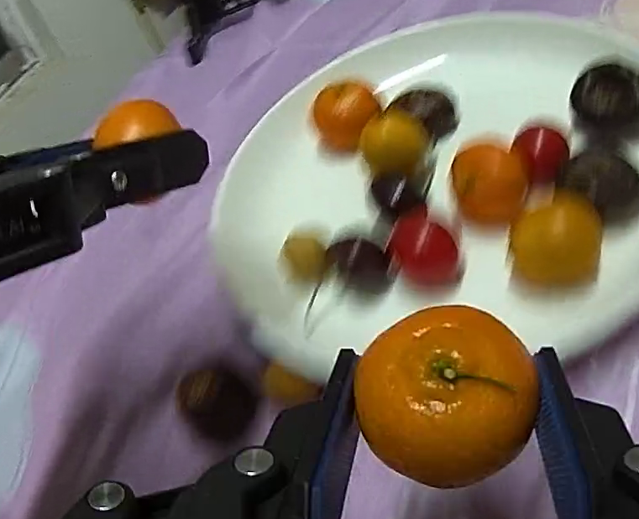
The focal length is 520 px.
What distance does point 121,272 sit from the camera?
334mm

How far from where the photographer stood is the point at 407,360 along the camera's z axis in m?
0.099

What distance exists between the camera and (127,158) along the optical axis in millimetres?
144

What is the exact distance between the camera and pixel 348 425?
100 millimetres

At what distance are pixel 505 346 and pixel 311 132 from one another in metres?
0.248

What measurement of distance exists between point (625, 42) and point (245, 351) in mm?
267

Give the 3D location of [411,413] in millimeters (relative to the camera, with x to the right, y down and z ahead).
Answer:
(16, 29, 93)

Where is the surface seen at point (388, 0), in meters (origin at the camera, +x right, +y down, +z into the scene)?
(0.058, -0.260, 0.470)

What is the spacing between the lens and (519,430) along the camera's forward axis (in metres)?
0.092

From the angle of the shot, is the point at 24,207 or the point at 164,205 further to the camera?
the point at 164,205

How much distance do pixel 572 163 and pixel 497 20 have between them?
14.8 cm

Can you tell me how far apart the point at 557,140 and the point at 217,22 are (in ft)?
1.711

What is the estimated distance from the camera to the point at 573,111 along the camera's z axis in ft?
0.768

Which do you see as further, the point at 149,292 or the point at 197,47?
the point at 197,47

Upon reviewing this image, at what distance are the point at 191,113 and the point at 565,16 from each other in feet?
1.110

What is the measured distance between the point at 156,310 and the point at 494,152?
204 mm

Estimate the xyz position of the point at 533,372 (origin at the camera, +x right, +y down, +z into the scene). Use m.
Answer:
(0.044, 0.025, 0.100)

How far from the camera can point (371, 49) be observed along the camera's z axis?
12.90 inches

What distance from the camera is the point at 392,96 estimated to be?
0.322 meters

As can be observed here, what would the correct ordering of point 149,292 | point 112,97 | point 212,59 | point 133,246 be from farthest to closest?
point 112,97, point 212,59, point 133,246, point 149,292

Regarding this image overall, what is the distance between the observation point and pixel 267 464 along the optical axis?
0.260 feet

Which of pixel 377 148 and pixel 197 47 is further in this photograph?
pixel 197 47

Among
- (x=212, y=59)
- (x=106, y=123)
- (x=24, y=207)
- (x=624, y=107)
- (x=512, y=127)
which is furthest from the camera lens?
(x=212, y=59)
